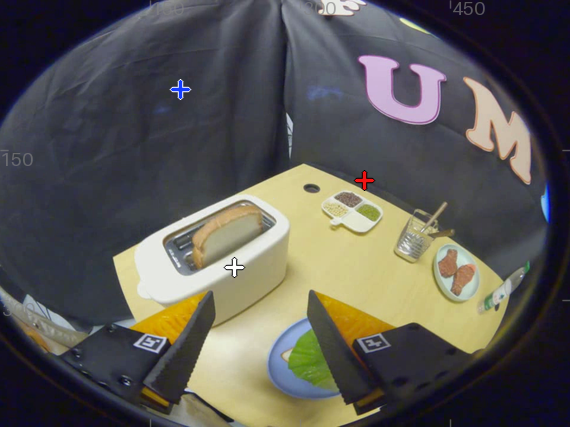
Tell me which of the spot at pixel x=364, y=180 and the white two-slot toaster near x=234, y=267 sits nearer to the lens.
The white two-slot toaster near x=234, y=267.

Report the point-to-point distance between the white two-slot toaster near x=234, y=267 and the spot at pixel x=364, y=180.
693 mm.

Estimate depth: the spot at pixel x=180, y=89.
443 mm.

